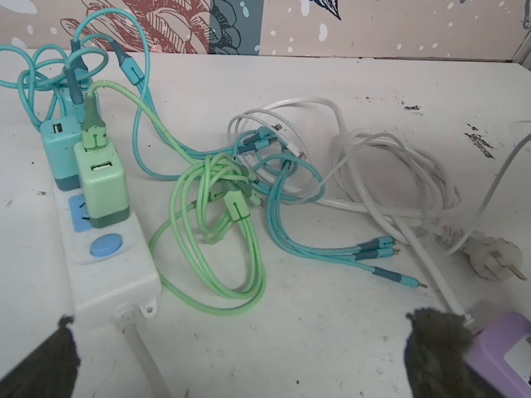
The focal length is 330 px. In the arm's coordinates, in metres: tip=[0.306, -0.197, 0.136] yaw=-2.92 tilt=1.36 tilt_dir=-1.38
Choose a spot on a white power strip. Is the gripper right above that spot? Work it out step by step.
White power strip: at (113, 273)
Where the gripper would land: below the image
Error right in the image ≈ -0.063 m
Error up in the image ≈ 0.077 m
Image right, in the arm's axes = (cos(yaw), sin(yaw)) = (cos(-2.92), sin(-2.92)) = (-0.976, -0.220)
Image up, in the arm's axes = (-sin(yaw), cos(yaw)) = (0.220, -0.976)
Move = error right × image right + error up × image up = -0.063 × (-0.976, -0.220) + 0.077 × (0.220, -0.976) = (0.078, -0.061) m
Goal = tip + move = (0.306, -0.197) + (0.078, -0.061) = (0.384, -0.258) m
Length of the move = √(0.078² + (-0.061)²) = 0.099 m
Lined up (within 0.02 m)? 0.099 ≥ 0.02, so no
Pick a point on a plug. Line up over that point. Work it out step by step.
Plug: at (495, 255)
Where the gripper would land: below the image
Error right in the image ≈ 0.223 m
Error up in the image ≈ 0.114 m
Image right, in the arm's axes = (cos(yaw), sin(yaw)) = (cos(-2.92), sin(-2.92)) = (-0.976, -0.220)
Image up, in the arm's axes = (-sin(yaw), cos(yaw)) = (0.220, -0.976)
Move = error right × image right + error up × image up = 0.223 × (-0.976, -0.220) + 0.114 × (0.220, -0.976) = (-0.193, -0.160) m
Goal = tip + move = (0.306, -0.197) + (-0.193, -0.160) = (0.113, -0.357) m
Length of the move = √((-0.193)² + (-0.160)²) = 0.251 m
Lined up to begin with (within 0.02 m)? 0.251 ≥ 0.02, so no
